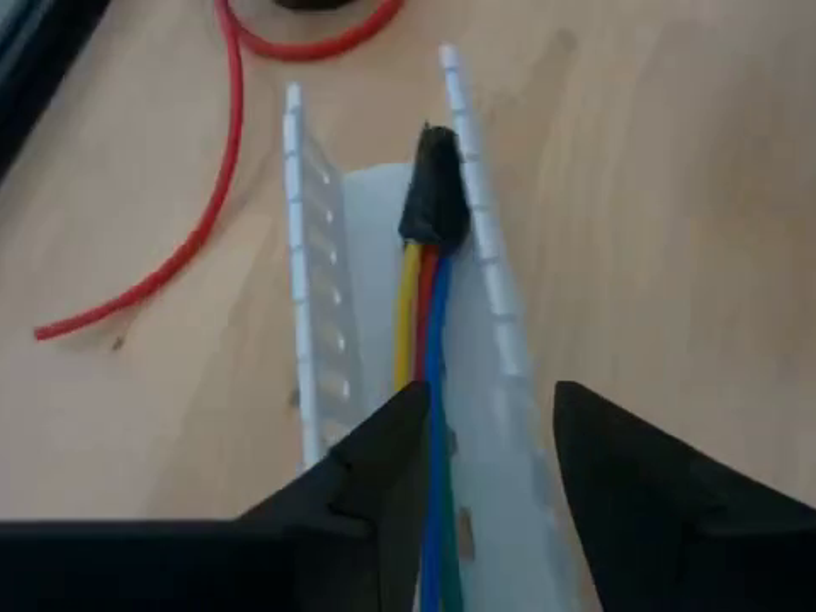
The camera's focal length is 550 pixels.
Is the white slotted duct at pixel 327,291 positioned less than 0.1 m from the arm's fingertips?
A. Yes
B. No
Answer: A
